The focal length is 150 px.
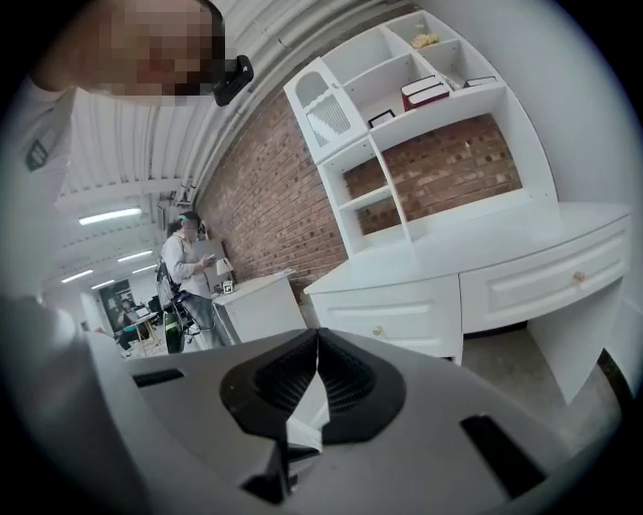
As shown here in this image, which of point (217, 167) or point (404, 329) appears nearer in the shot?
point (404, 329)

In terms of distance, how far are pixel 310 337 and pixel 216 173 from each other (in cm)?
279.4

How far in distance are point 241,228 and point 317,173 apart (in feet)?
4.198

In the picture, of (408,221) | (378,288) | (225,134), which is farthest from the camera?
(225,134)

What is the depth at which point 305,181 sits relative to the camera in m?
1.144

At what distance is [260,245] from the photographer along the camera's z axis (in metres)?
1.666

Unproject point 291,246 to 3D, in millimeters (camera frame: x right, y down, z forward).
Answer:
(-278, -70, 1397)

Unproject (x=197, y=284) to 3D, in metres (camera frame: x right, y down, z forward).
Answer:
(-0.982, 0.235, 0.996)

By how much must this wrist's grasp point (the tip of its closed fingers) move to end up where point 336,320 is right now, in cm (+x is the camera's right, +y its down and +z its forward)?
(4.9, 14.2, 32.1)

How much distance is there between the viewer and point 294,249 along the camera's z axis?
1385 mm

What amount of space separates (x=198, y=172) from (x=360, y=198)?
2534 mm

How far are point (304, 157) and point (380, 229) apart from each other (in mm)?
815

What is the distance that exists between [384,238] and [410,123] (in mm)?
612

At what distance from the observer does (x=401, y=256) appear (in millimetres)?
451

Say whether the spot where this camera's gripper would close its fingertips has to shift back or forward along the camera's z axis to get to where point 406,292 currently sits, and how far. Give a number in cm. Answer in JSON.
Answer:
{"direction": "forward", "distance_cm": 19.1}

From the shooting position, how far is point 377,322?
1.160 ft

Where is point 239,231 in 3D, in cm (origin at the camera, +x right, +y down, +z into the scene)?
(-108.7, -29.9, 186.3)

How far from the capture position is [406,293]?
29.8 cm

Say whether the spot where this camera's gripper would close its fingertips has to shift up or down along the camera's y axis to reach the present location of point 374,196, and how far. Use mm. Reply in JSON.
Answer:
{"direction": "up", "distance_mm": 322}

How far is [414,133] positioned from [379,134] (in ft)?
0.771

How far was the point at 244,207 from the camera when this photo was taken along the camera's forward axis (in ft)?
5.492

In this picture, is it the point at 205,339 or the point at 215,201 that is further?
the point at 215,201

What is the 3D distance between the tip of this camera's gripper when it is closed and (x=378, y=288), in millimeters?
264

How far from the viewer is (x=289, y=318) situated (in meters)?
1.142

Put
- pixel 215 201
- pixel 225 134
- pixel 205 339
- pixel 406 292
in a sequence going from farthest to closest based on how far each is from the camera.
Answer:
pixel 215 201, pixel 225 134, pixel 205 339, pixel 406 292

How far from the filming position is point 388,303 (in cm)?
32.7

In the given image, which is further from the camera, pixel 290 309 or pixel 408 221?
pixel 290 309
